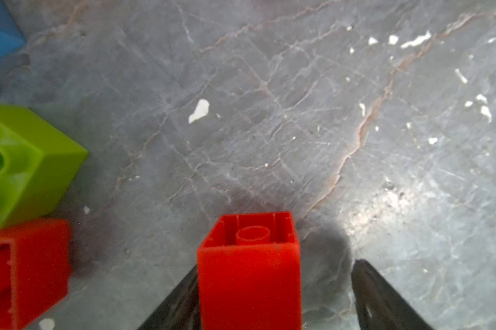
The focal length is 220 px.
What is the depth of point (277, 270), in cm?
6.7
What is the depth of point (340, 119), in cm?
9.6
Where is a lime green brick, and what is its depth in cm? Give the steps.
Position in the image: (27, 160)
Endpoints: (28, 109), (28, 220)
Size in the image = 220 − 109 = 111 px
Real size ≈ 4.1 cm
Distance = focal length × real size ÷ size in the image = 220 × 4.1 ÷ 111 = 8.1 cm
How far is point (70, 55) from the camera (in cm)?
9.1
